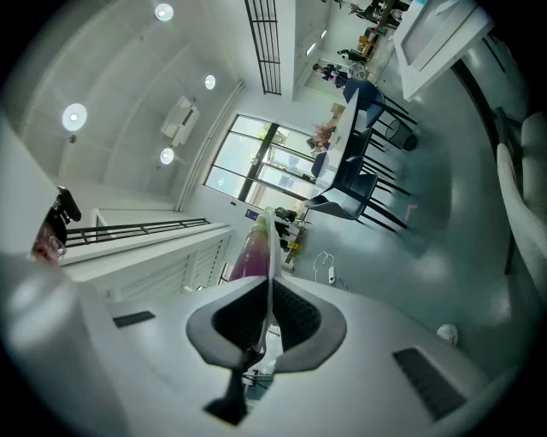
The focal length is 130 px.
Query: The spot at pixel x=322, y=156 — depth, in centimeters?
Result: roughly 154.5cm
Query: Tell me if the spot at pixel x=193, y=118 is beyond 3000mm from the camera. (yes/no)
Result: yes
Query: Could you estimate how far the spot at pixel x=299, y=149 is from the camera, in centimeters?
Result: roughly 483.5cm
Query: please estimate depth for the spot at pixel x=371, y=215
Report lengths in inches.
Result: roughly 50.3in
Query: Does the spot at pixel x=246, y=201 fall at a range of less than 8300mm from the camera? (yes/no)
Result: yes
